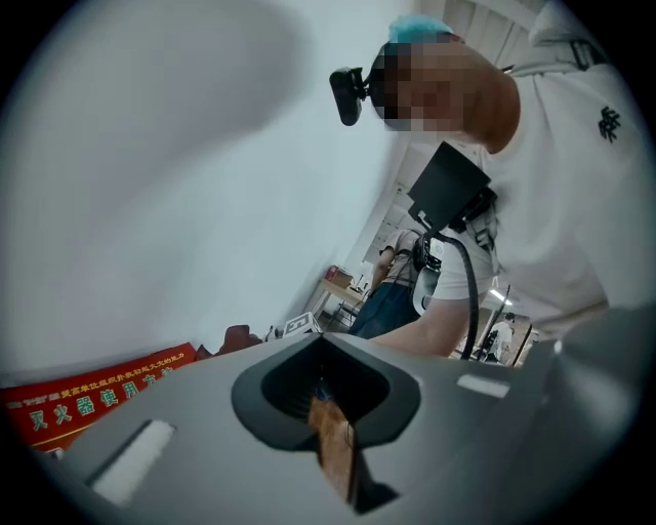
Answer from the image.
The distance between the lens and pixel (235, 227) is 26.4 centimeters.
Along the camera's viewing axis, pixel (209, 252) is 23.3 centimeters out.
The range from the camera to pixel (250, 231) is 31.0 centimeters.
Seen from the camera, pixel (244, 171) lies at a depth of 22.1 centimeters.
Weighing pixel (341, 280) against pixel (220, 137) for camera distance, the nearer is pixel (220, 137).
